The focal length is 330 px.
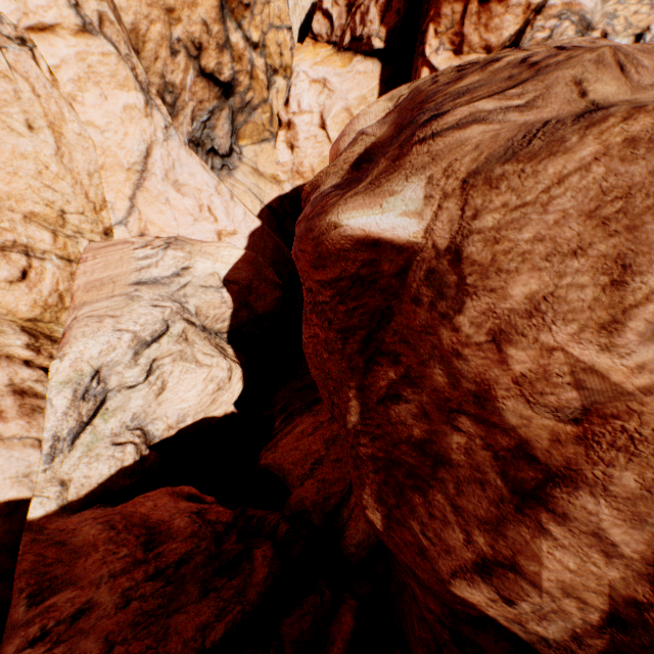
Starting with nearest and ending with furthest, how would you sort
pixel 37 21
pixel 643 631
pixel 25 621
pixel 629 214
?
1. pixel 629 214
2. pixel 643 631
3. pixel 25 621
4. pixel 37 21

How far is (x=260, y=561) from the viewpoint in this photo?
822cm

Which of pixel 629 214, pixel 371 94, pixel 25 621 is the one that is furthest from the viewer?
pixel 371 94

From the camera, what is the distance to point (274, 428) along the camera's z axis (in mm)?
15117

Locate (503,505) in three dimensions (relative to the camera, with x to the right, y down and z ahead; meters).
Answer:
(2.31, 2.33, 4.28)

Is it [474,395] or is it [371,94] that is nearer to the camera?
[474,395]

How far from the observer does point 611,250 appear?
3.45 meters

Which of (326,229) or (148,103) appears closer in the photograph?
(326,229)

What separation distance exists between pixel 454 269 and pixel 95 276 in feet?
38.2

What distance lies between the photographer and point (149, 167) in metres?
14.4

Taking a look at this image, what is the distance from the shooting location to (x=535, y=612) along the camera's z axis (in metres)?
4.45

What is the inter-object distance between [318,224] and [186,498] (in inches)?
336

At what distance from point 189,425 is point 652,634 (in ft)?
40.5

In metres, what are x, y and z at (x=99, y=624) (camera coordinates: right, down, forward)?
(-4.26, 5.58, 6.12)

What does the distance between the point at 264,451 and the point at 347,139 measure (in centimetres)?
1369

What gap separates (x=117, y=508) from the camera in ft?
25.8

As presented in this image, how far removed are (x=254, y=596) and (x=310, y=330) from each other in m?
6.31

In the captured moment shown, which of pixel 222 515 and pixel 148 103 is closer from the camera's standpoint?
pixel 222 515

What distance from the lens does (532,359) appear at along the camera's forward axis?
11.8 feet

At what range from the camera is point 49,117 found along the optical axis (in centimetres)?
1162

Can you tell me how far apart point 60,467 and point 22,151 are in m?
10.3

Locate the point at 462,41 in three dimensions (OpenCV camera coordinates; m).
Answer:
(7.76, -16.36, 18.73)

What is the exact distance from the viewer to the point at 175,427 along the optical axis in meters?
11.8
